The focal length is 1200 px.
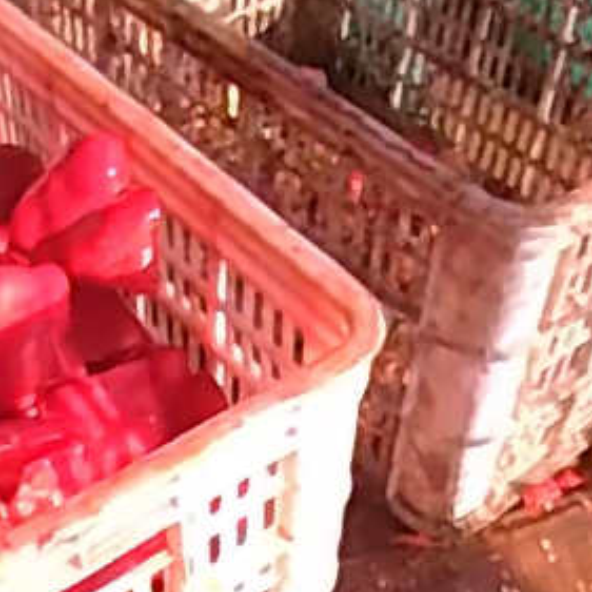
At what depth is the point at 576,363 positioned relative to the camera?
0.793 metres

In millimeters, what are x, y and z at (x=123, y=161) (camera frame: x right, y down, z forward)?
(-95, -74, 650)

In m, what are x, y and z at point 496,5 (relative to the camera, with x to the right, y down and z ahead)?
(0.169, -0.246, 1.002)

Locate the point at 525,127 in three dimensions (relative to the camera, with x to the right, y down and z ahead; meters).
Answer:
(0.200, -0.147, 1.042)

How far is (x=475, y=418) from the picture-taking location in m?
0.745

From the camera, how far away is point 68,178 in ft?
2.187

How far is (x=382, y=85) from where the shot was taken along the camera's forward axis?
115.5cm

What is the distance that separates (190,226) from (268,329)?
70mm

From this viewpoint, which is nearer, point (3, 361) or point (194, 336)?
point (3, 361)

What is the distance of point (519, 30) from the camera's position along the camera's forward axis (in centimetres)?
99.7

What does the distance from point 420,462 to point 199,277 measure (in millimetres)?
220

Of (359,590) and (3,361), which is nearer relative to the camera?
(3,361)

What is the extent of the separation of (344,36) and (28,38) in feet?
1.611

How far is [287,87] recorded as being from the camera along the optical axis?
2.368 ft

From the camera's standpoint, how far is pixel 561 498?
85.0 centimetres

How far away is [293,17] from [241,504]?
68.9cm

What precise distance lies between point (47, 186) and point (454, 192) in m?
0.229

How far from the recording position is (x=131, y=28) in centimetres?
83.6

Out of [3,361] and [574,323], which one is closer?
[3,361]

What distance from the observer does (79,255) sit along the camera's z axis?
0.666 meters

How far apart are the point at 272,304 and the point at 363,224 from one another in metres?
0.128
